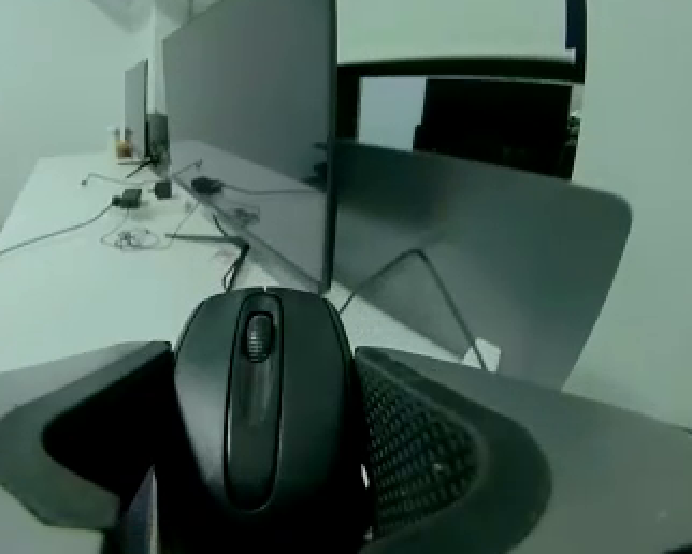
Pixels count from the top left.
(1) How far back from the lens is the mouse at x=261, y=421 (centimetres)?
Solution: 8.5
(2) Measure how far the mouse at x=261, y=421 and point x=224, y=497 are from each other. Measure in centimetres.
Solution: 2.2
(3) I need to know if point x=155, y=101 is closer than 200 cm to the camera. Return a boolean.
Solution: True
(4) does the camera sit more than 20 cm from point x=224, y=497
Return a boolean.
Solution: False
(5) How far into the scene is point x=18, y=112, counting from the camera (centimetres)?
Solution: 130.8
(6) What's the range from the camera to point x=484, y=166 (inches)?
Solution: 13.0
